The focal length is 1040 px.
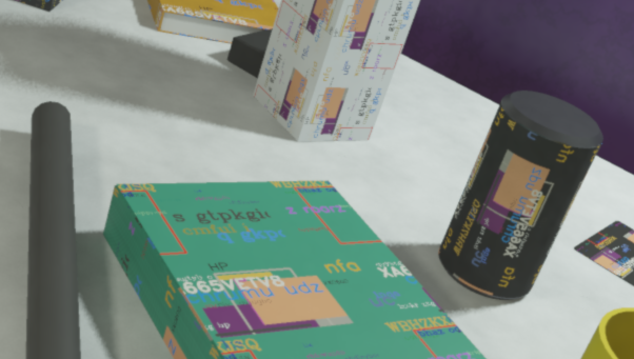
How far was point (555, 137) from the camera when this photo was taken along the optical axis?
1.994 feet

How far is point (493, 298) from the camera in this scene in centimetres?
66.4

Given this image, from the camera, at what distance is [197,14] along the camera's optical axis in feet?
2.918

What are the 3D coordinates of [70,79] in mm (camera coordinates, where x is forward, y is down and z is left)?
(756, -73, 180)

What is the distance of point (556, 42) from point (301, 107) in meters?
0.363

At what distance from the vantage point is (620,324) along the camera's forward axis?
1.786ft

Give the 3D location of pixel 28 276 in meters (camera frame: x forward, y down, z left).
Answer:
(0.522, 0.049, 0.144)

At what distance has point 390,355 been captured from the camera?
0.520 m

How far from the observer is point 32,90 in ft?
2.378

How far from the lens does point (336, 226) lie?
0.615 meters

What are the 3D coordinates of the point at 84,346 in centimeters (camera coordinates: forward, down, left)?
(51.1, 8.2, 11.4)

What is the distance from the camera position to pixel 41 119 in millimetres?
645

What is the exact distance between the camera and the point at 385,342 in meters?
0.529
